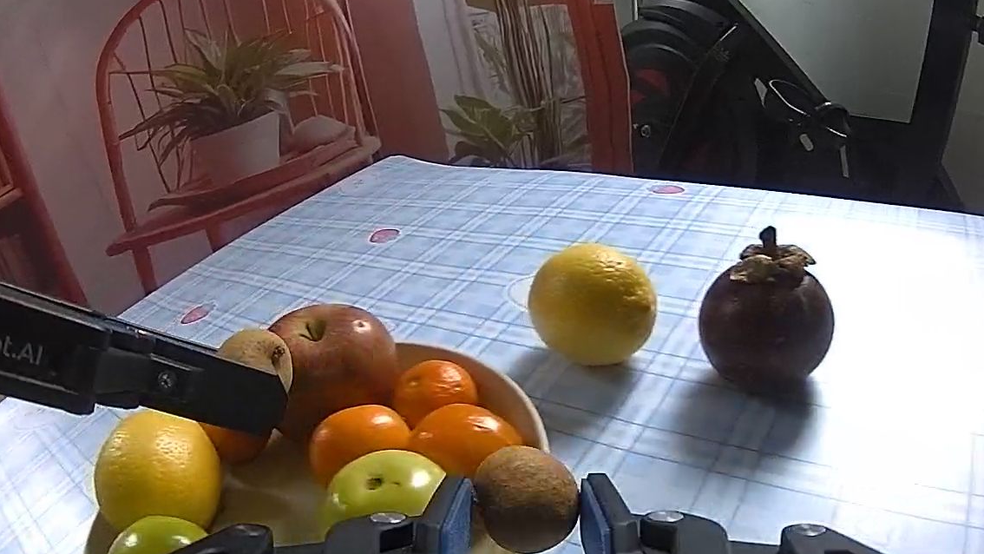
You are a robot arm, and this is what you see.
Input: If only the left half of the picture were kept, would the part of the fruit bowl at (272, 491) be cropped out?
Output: No.
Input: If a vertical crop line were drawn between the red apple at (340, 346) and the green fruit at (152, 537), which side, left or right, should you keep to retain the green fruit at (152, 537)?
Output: Left.
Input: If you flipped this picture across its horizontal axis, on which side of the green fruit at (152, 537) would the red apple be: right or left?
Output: Right.
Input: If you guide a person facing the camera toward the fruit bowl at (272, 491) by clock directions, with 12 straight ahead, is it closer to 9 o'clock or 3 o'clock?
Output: 3 o'clock.
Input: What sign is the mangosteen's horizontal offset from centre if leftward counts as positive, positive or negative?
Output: Negative.
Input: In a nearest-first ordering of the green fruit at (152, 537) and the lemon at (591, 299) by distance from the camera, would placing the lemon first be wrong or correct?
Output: Wrong.
